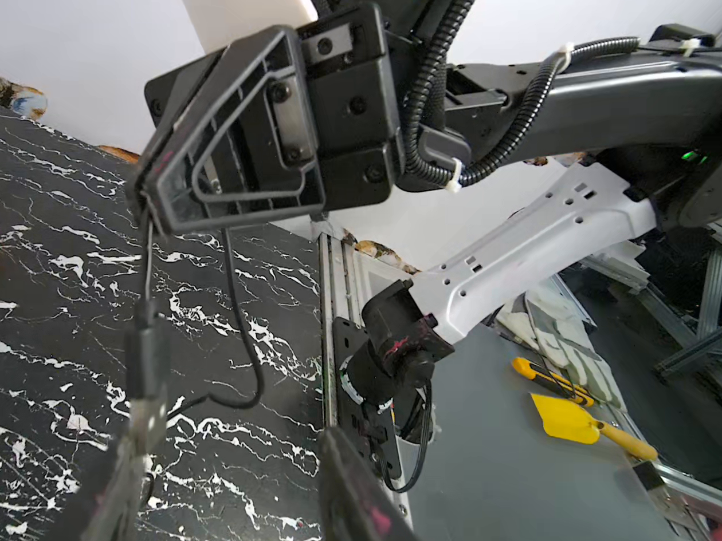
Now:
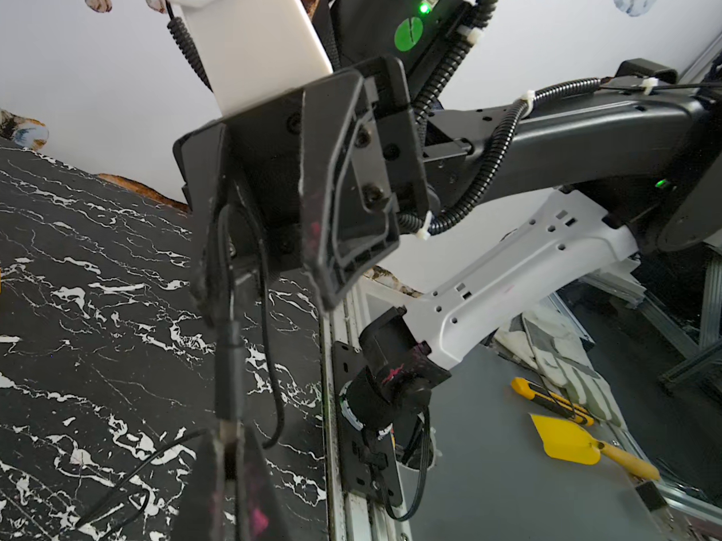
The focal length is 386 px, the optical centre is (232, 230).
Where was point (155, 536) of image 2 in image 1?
[152, 501]
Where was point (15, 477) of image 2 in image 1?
[11, 440]
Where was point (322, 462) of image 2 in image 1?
[321, 434]
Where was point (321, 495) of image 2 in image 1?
[320, 466]
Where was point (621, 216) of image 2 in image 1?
[644, 189]
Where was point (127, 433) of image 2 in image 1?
[125, 400]
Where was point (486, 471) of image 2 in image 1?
[485, 447]
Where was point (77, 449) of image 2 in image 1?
[74, 414]
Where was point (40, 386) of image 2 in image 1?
[37, 352]
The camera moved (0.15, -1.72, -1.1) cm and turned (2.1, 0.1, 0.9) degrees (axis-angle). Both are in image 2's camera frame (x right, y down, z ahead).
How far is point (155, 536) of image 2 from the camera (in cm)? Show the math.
Same point in image 1: (152, 501)
Lens distortion: small, but non-square pixels can throw off triangulation
Estimated depth ≈ 33.1 cm
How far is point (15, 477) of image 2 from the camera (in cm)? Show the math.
Same point in image 1: (11, 440)
Lens distortion: small, but non-square pixels can throw off triangulation
Estimated depth ≈ 32.9 cm
